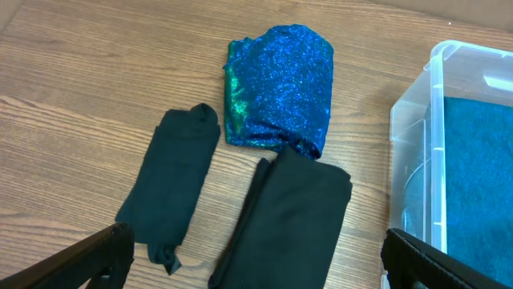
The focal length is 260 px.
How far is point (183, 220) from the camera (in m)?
0.354
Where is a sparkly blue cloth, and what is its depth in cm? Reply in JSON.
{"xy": [278, 67], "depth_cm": 37.6}
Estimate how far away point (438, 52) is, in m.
0.319
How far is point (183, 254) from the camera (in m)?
0.359
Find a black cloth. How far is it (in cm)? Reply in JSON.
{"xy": [159, 205], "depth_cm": 35.2}
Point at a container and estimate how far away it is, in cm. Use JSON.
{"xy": [467, 72], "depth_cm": 35.2}
